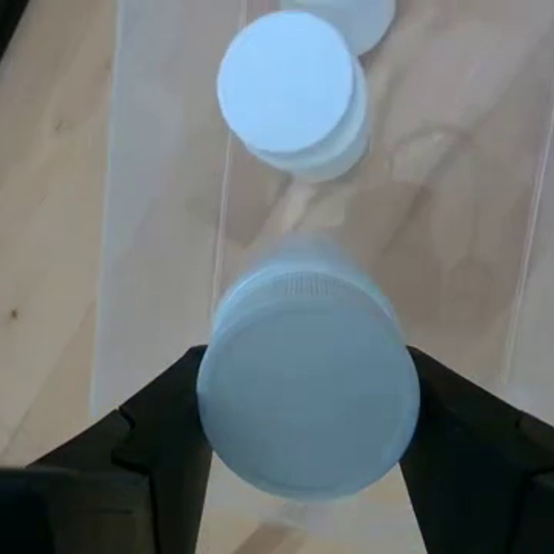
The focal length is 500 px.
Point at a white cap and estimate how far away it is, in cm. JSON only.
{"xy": [287, 66], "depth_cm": 13.3}
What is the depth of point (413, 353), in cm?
10.0
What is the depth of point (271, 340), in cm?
8.7
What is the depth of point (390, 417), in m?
0.085
